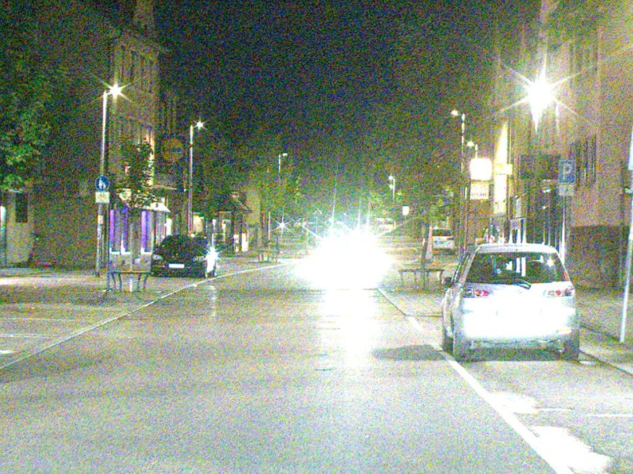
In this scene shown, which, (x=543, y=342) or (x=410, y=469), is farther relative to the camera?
(x=543, y=342)

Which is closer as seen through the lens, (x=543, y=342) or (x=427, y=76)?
(x=543, y=342)

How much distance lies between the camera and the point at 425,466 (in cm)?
1680

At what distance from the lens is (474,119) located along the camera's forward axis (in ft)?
213

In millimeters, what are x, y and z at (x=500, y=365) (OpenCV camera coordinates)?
(2347, 1635, 29729)

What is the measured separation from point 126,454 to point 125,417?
135 inches

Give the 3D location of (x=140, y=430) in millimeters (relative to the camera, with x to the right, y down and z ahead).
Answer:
(-1481, 1619, 19572)

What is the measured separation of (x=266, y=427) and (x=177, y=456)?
2.81m

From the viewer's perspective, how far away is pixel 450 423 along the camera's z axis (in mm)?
20450

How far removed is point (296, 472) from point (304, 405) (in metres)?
6.24

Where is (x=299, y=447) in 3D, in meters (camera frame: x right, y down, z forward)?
(-0.13, 1.64, 18.25)

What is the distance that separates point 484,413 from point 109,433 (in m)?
3.91

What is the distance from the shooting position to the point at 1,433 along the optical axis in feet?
64.4

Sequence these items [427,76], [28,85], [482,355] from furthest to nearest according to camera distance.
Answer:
[427,76], [28,85], [482,355]

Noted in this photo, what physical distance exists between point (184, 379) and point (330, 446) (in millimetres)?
8265

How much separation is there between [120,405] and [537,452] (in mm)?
6115

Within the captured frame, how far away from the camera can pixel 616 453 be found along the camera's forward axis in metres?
17.7

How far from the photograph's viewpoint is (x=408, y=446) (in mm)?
18269

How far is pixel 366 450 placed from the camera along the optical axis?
58.8ft

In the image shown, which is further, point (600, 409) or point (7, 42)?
point (7, 42)

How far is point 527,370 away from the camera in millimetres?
27909

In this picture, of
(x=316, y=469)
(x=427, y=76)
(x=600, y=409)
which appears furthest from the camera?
(x=427, y=76)

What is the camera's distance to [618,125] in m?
59.4
